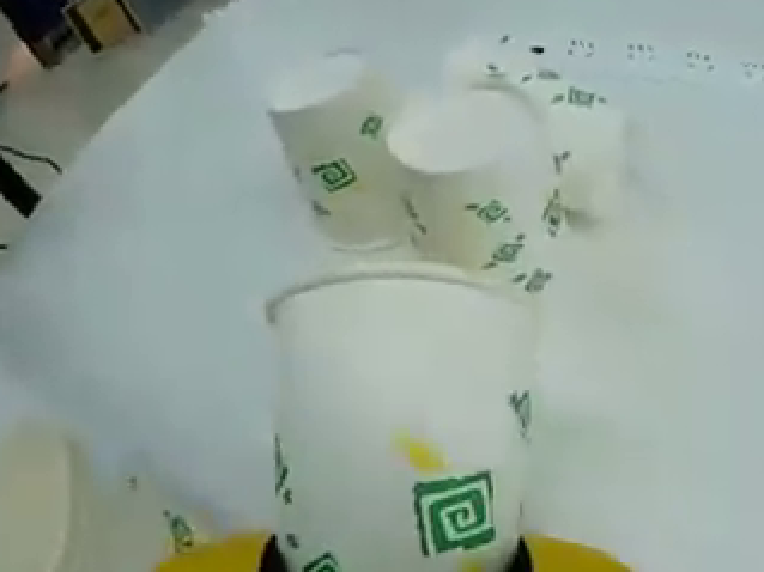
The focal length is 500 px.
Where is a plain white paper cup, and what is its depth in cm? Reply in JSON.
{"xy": [473, 154], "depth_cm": 14.9}
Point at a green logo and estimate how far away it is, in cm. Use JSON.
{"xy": [451, 506], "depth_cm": 8.3}
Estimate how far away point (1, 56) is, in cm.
376.3
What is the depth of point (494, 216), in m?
0.16
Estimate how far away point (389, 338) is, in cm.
8.8
